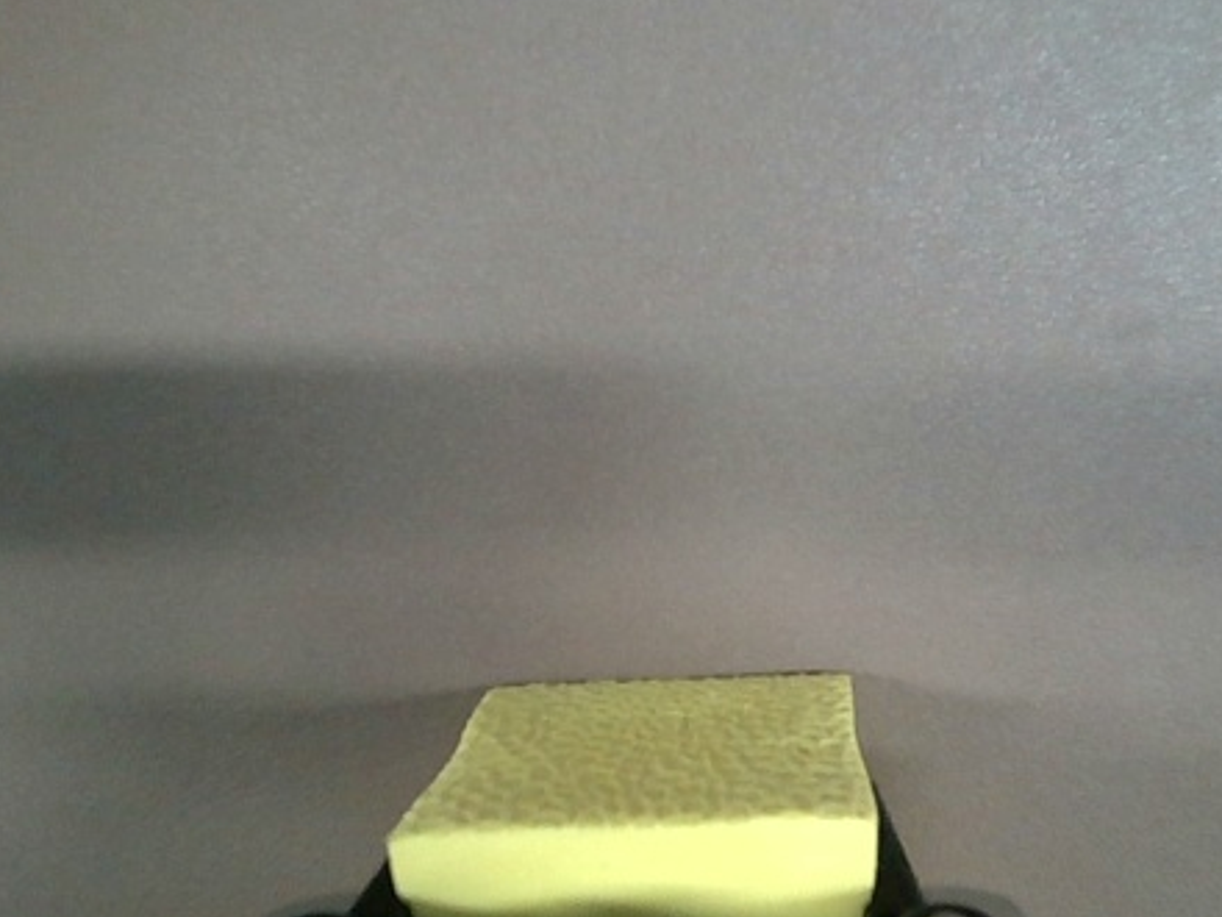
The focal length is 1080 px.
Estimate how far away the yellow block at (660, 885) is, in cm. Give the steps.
Physical span ≈ 5.5 cm
Endpoints: (398, 885), (870, 885)
Span in the image = 870 − 398 = 472 px
Depth = focal length × physical span ÷ span in the image = 1080 × 5.5 ÷ 472 = 12.6 cm
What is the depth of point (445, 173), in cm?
16.8
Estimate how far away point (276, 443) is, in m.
0.173
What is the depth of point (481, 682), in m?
0.178
